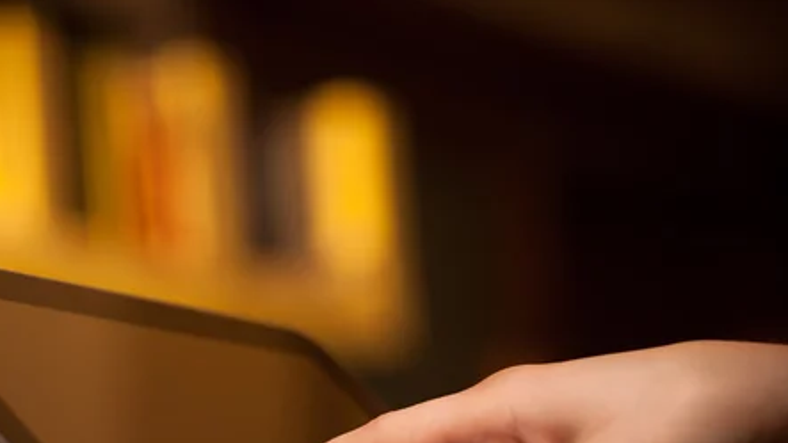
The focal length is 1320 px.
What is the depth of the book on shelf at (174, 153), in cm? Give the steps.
Edges: (171, 43), (171, 263)
True size ≈ 32.2 cm
Size in the image = 263 - 43 = 220 px
Depth = focal length · true size / size in the image = 1320 · 32.2 / 220 = 193.2 cm
